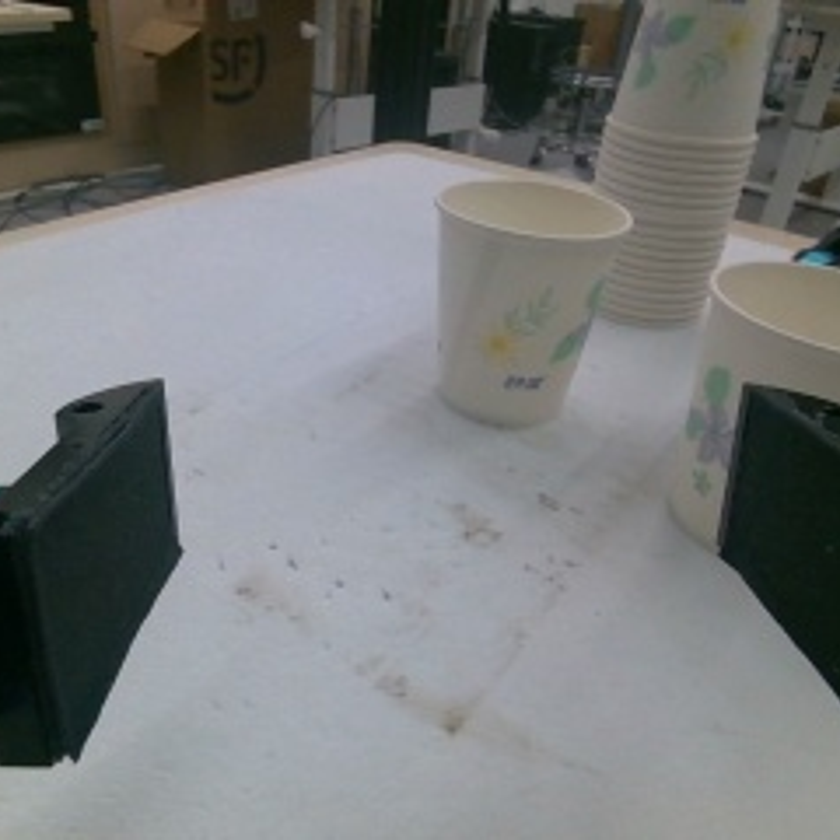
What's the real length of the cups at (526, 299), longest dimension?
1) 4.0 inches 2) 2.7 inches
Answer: 1) 4.0 inches
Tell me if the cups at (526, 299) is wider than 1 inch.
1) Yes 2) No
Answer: 1) Yes
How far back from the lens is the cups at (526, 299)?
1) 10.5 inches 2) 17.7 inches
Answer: 1) 10.5 inches
